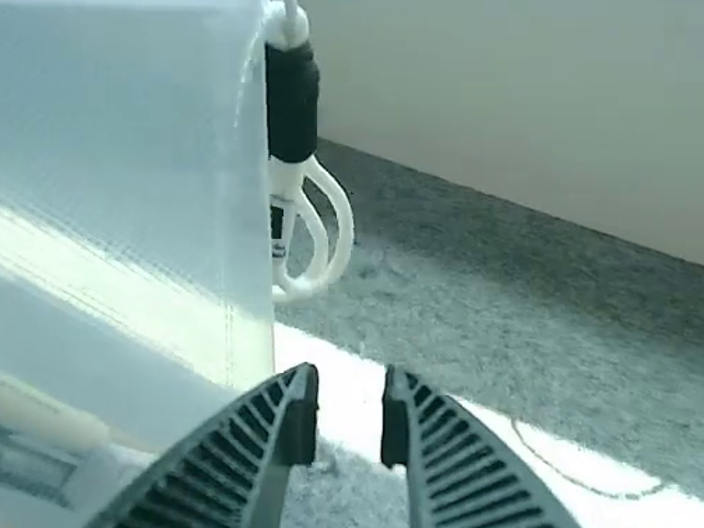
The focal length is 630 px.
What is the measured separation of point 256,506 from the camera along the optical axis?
0.09 meters

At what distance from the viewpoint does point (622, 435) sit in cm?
31.5

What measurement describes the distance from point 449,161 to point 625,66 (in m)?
0.14

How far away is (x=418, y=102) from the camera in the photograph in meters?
0.46

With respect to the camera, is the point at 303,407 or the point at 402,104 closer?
the point at 303,407

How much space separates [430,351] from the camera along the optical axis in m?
0.34

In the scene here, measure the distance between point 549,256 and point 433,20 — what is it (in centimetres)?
17.8

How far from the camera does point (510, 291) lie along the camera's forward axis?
392 mm

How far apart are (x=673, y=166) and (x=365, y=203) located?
20.8 cm

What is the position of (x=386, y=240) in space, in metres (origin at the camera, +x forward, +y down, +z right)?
(0.413, -0.015, 0.023)

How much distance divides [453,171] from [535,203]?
2.62 inches

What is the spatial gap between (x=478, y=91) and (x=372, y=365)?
22.1cm

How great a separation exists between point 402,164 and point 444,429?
409mm

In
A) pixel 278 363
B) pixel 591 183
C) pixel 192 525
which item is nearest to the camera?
pixel 192 525

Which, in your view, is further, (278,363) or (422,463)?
(278,363)

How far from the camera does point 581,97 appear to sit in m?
0.41

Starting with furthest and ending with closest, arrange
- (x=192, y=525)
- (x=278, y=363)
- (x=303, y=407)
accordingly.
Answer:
(x=278, y=363), (x=303, y=407), (x=192, y=525)

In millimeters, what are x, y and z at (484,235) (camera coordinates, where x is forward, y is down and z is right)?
(435, -20, 92)

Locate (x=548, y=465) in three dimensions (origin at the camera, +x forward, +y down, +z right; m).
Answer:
(0.295, 0.095, 0.092)

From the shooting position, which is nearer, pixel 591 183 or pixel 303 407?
pixel 303 407

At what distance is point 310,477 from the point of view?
0.904 feet

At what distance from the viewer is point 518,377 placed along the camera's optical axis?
336 millimetres

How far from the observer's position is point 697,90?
0.38 metres
